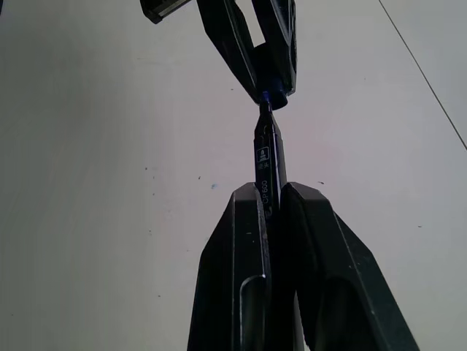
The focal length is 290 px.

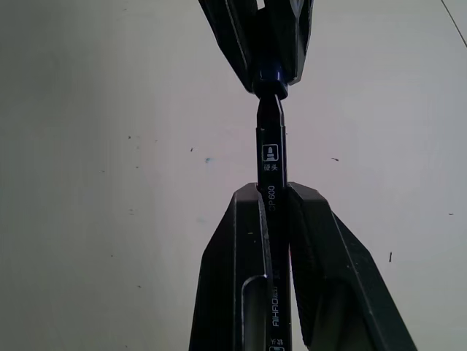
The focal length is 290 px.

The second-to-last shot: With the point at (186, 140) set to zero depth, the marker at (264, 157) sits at -0.129 m.
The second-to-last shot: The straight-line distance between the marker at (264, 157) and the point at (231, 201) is 0.030 m.
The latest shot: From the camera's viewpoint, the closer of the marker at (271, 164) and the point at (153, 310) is the marker at (271, 164).
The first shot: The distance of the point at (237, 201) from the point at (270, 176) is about 0.025 m.
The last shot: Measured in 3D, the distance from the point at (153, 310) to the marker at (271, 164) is 0.105 m.
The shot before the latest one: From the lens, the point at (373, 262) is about 0.062 m away.
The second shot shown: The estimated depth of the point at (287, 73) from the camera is 0.102 m.
